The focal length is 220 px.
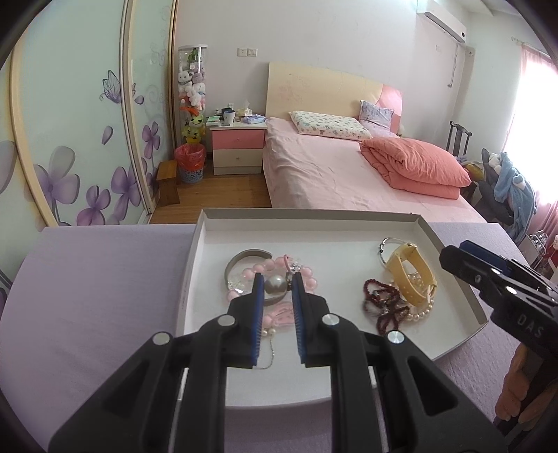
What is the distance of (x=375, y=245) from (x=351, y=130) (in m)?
1.591

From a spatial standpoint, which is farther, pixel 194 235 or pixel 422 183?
pixel 422 183

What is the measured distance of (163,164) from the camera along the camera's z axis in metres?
1.480

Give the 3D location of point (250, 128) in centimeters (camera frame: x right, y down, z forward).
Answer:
(-22.3, -79.5, 159.1)

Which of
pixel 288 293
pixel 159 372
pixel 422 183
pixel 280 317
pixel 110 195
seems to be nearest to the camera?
pixel 159 372

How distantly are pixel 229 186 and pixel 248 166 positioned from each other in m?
0.268

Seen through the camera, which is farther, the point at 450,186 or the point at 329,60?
the point at 329,60

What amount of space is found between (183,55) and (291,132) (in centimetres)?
117.6

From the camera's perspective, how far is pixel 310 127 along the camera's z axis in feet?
4.923

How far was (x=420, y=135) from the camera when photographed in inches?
84.94

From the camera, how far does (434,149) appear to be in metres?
1.079

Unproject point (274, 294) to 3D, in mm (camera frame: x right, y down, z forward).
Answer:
(-3, 63, 195)

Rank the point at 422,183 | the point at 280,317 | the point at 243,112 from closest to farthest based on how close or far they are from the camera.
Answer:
the point at 280,317
the point at 422,183
the point at 243,112

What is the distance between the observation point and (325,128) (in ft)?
4.981

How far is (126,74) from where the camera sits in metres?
0.711

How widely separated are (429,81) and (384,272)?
2897 millimetres

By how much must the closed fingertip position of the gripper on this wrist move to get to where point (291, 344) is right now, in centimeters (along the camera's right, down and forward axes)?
(1.2, 6.8, 3.7)

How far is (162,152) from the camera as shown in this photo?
1.525 metres

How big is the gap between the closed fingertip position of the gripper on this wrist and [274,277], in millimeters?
78

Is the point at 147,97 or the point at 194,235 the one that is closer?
the point at 194,235

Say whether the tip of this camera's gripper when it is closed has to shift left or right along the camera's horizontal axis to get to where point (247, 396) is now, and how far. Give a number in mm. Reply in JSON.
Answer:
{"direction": "left", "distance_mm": 24}

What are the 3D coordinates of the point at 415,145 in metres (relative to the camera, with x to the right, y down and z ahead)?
(0.872, -0.516, 1.081)

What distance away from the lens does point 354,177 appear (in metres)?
1.100

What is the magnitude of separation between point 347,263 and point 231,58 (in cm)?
199.4

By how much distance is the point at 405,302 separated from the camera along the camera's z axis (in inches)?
7.77

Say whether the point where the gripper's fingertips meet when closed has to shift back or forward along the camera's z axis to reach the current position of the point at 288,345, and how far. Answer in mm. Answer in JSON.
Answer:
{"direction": "forward", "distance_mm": 36}

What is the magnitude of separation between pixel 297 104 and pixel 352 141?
0.638 m
